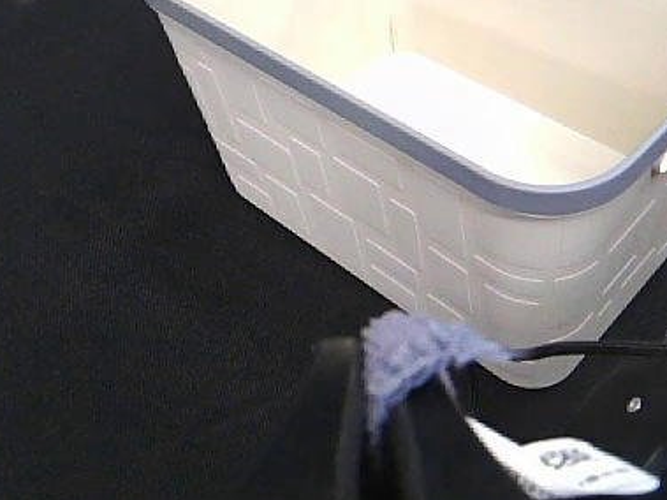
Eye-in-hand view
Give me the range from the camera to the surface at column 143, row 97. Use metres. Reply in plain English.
Seen from the camera, the surface at column 143, row 97 lies at a depth of 0.779 meters.

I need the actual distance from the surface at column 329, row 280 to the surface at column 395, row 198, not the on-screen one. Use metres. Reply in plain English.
The estimated distance from the surface at column 395, row 198 to the surface at column 329, row 280 is 0.156 meters.

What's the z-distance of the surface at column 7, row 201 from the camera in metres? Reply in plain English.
Measured from the camera, the surface at column 7, row 201 is 0.720 meters away.

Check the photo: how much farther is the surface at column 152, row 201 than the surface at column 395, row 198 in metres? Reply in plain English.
Subtracting the depth of the surface at column 395, row 198 from that of the surface at column 152, row 201 gives 0.215 meters.

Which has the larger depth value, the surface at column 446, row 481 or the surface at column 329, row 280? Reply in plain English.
Depth comparison of the surface at column 446, row 481 and the surface at column 329, row 280: the farther is the surface at column 329, row 280.

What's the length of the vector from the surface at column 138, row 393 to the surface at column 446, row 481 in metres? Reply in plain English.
distance from the surface at column 138, row 393 to the surface at column 446, row 481 is roughly 0.533 meters

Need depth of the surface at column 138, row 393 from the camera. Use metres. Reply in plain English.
In this image, the depth of the surface at column 138, row 393 is roughly 0.593 meters.

